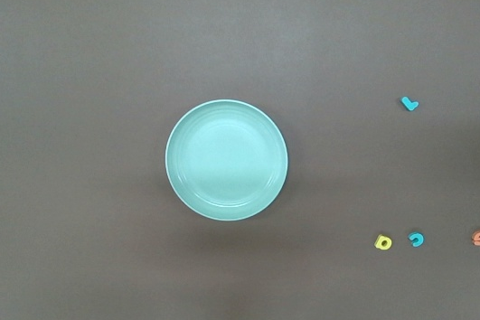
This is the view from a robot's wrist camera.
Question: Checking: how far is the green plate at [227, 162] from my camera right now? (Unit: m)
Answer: 0.587m

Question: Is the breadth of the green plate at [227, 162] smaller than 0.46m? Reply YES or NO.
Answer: YES

